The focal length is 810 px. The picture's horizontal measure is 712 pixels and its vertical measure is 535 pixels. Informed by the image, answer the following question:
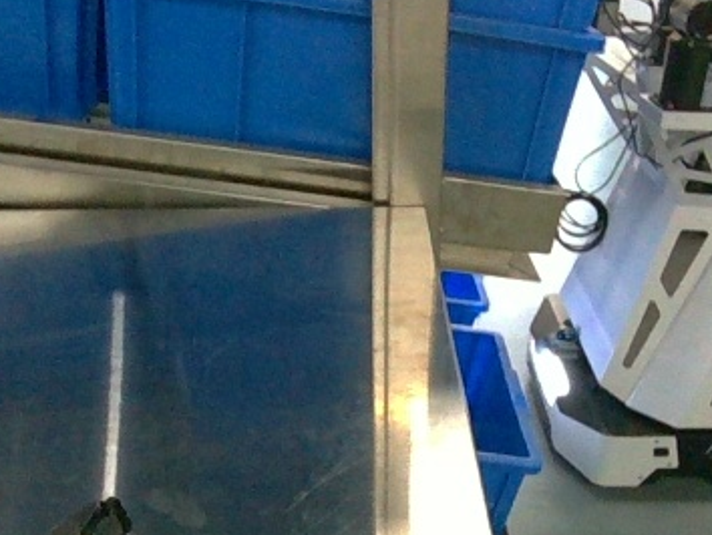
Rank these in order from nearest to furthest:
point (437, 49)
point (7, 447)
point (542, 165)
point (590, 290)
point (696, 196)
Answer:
point (7, 447), point (437, 49), point (542, 165), point (696, 196), point (590, 290)

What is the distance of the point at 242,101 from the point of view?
815mm

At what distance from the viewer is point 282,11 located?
776 millimetres

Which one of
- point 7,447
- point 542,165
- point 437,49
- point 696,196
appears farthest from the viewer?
point 696,196

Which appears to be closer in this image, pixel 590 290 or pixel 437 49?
pixel 437 49

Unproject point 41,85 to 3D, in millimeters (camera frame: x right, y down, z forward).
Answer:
(-326, -188, 862)

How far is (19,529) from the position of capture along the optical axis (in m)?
0.383

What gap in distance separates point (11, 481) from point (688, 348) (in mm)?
1281

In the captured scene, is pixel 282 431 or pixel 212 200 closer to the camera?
pixel 282 431

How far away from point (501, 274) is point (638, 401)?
31.59 inches

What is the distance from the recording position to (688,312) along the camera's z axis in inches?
56.46

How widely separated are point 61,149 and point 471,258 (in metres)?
0.420

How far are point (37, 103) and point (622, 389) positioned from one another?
1144mm

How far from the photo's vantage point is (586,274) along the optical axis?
1.648 metres

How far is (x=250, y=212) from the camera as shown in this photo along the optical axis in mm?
756

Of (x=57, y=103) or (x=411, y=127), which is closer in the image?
(x=411, y=127)

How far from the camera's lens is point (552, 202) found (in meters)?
0.822

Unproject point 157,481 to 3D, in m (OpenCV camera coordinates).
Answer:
(-0.104, 0.112, 0.416)

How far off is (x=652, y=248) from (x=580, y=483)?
49.4 centimetres

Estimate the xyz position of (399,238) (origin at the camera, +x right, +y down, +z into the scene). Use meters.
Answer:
(0.038, -0.024, 0.704)

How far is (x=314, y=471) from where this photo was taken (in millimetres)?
422

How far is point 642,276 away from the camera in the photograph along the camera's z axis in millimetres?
1434

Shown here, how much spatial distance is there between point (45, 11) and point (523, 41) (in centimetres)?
47.1
